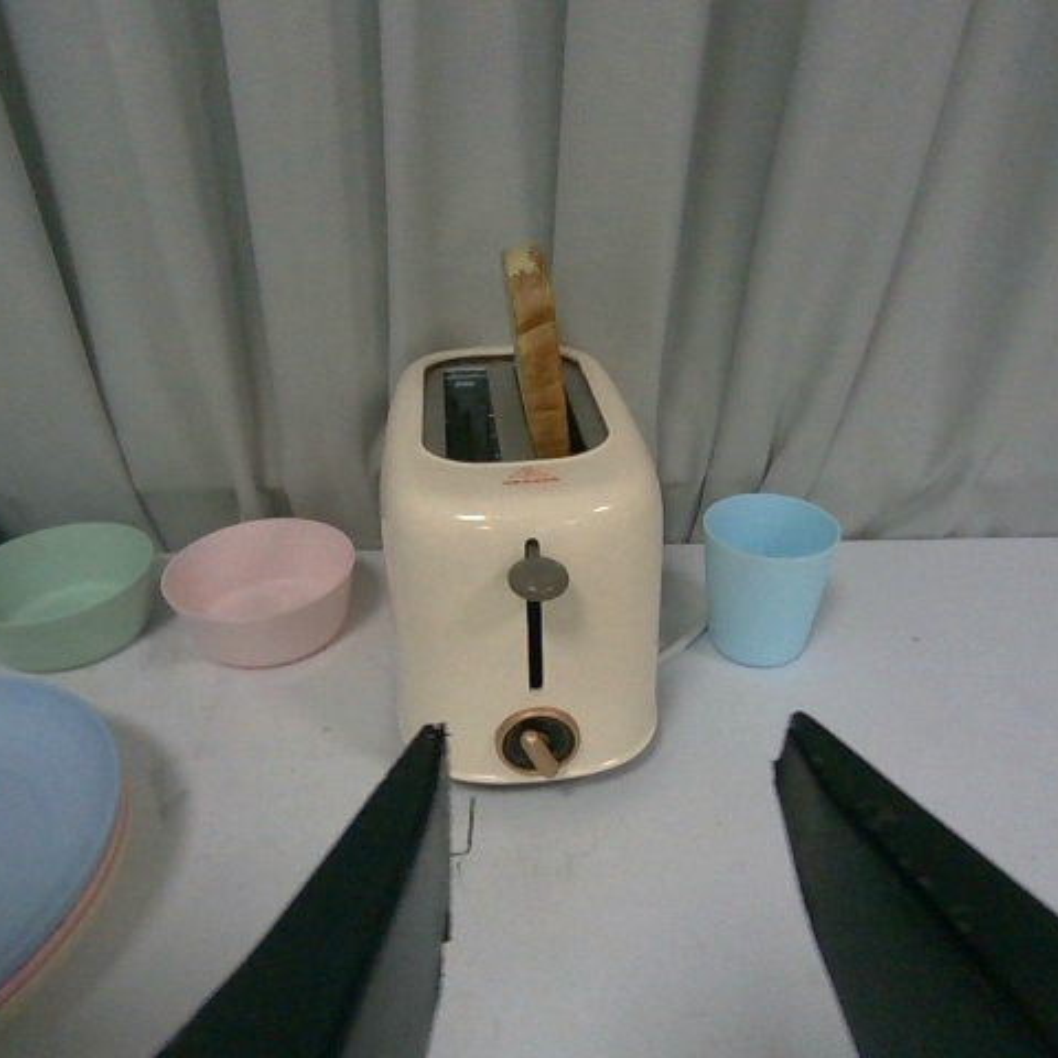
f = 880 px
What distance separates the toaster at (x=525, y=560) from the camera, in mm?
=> 350 mm.
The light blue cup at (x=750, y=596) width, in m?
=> 0.064 m.
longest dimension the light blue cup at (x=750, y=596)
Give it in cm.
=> 10.2 cm.
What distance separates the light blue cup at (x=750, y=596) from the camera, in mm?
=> 487 mm.
